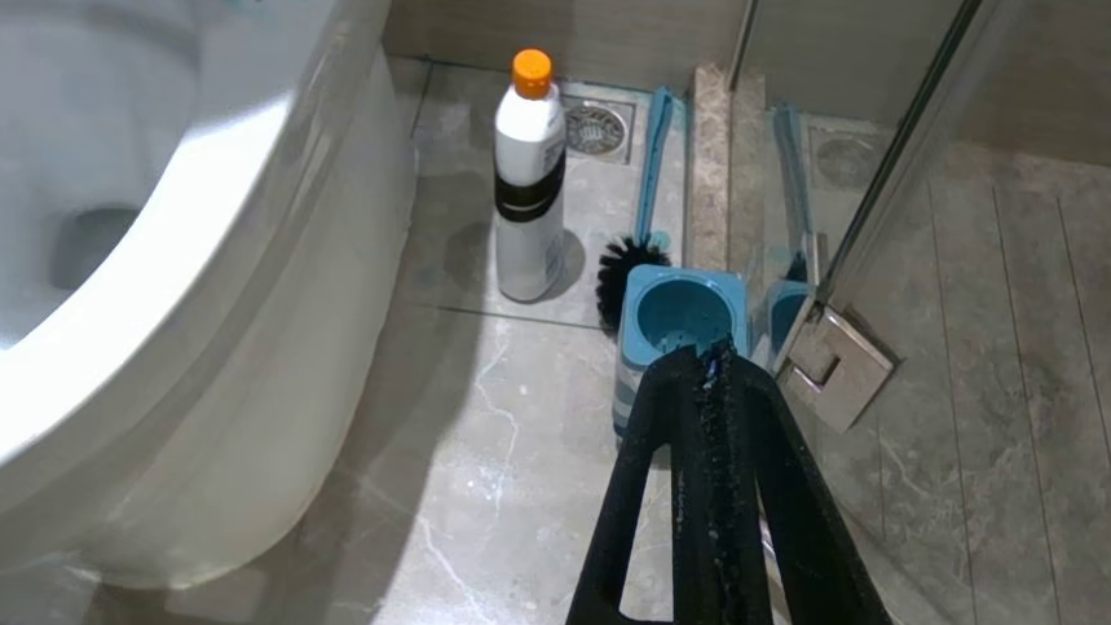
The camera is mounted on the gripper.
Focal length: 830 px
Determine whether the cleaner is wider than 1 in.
Yes

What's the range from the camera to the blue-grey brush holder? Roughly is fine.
29 in

